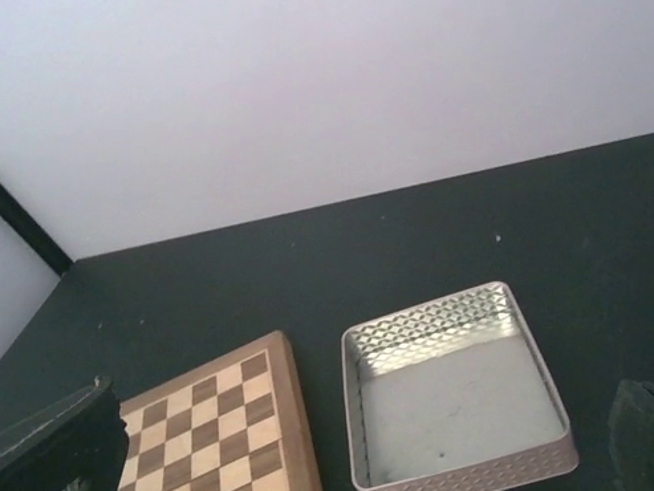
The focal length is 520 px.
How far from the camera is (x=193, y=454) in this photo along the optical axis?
0.52 m

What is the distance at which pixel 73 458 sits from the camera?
0.08 meters

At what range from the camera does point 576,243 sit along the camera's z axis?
1.825 ft

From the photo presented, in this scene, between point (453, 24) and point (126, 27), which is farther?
point (126, 27)

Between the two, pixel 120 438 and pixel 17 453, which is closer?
pixel 17 453

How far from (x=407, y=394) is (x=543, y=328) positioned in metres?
0.15

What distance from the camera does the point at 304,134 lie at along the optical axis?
77.4 cm

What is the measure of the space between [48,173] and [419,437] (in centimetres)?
79.3

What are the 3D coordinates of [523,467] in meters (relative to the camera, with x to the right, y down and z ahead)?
(0.147, 0.166, 0.382)

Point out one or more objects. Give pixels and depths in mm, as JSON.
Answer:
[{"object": "board", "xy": [211, 442], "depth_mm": 522}, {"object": "pink patterned tray", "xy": [463, 482], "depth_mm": 393}]

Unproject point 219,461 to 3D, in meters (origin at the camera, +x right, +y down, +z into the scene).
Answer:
(-0.102, 0.205, 0.501)

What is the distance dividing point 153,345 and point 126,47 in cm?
41.7

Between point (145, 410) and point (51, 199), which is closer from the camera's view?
point (145, 410)

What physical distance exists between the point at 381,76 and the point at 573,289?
369 mm

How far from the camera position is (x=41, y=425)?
0.08m

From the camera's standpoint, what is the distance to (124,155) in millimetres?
866

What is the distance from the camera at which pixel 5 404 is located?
75.9 centimetres

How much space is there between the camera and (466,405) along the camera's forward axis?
466 mm
